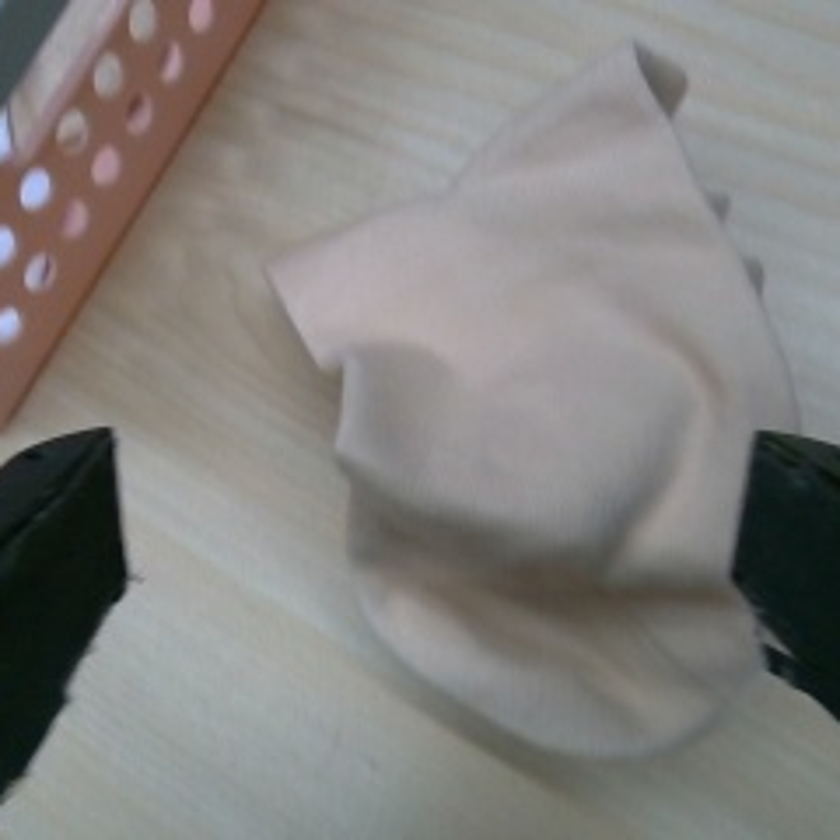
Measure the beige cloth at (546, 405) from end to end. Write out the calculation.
Physical size ≈ 13.1 cm
Edges: (466, 174), (664, 746)
Apparent size = √((664 - 466)² + (746 - 174)²) = 605 px
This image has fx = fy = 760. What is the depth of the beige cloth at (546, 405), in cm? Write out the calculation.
Depth = focal length × physical size / apparent size = 760 × 13.1 / 605 = 16.5 cm
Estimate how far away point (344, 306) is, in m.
0.17
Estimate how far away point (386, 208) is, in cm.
18.2
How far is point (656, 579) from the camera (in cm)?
15.3
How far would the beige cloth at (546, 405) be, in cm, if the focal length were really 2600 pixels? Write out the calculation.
Depth = focal length × physical size / apparent size = 2600 × 13.1 / 605 = 56.3 cm
